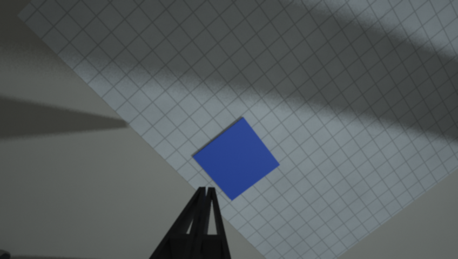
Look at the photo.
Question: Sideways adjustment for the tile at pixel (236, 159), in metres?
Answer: Just about 0.014 metres right.

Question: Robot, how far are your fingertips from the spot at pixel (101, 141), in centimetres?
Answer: The gap is 11.0 centimetres.

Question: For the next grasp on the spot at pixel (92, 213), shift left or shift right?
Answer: I'm going with left.

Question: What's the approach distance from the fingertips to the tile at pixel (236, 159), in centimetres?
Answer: About 6.5 centimetres, forward only.

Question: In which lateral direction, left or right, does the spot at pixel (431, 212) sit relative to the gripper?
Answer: Right.

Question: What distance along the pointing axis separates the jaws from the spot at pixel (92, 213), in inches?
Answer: Approximately 2.0 inches.

